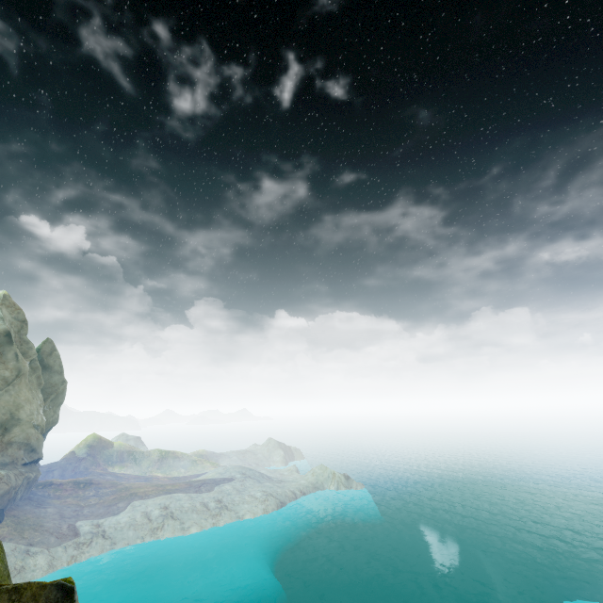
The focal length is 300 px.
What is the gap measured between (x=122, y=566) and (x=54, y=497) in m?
17.5

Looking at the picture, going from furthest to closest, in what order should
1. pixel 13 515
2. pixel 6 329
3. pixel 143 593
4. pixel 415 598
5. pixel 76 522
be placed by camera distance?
pixel 6 329 > pixel 415 598 > pixel 76 522 > pixel 13 515 > pixel 143 593

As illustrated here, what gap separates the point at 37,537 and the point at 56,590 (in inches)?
1549

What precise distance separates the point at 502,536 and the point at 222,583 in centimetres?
5680

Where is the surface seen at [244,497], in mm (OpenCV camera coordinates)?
(-9004, 30882, 47625)

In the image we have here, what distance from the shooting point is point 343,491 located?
2206 inches

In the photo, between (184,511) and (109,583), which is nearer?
(109,583)

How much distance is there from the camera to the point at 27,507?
35.8m

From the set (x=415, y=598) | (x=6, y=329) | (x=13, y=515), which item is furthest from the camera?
(x=6, y=329)

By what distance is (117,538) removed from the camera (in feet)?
117

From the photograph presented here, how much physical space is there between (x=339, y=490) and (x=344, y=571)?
11997 millimetres

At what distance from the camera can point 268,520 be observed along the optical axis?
143 feet

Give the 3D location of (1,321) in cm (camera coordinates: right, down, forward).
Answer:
(-4426, 299, 4447)

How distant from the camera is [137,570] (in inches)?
1281

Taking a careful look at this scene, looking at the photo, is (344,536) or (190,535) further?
(344,536)

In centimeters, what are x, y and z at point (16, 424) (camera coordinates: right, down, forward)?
(-3749, 1617, 3966)

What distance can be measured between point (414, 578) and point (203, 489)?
3345cm

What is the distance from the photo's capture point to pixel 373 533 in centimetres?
5041

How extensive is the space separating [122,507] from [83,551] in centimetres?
754

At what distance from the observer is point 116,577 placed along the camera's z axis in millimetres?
31141

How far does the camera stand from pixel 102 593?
2836 cm

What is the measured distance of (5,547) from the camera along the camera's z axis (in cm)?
2967

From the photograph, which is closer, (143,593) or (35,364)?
(143,593)
